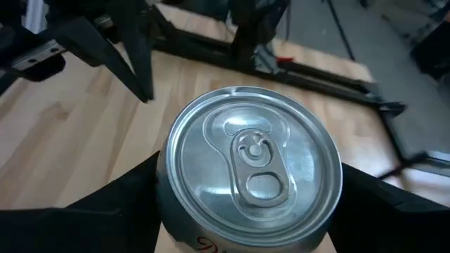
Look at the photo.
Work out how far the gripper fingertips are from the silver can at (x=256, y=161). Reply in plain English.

From the fingertips, the distance to the silver can at (x=256, y=161) comes to 32 mm.

